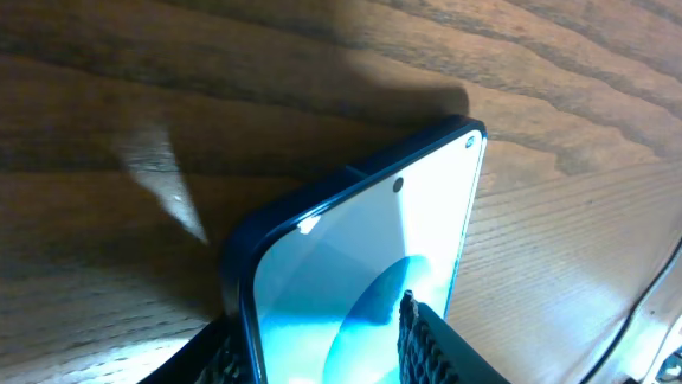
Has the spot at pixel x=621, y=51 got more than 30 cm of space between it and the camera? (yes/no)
no

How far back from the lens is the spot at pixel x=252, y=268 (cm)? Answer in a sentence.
Along the camera's viewing axis, the spot at pixel x=252, y=268 is 6.8 cm out.

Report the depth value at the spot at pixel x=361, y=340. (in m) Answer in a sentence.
From where the picture was taken, the spot at pixel x=361, y=340 is about 0.099 m away.

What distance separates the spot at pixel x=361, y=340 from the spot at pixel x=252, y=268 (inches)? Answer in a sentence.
The estimated distance from the spot at pixel x=252, y=268 to the spot at pixel x=361, y=340 is 1.7 in.

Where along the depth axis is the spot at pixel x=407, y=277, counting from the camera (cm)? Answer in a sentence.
From the lens, the spot at pixel x=407, y=277 is about 10.1 cm away.

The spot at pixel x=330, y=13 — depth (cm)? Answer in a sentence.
The spot at pixel x=330, y=13 has a depth from the camera of 7.1 cm.

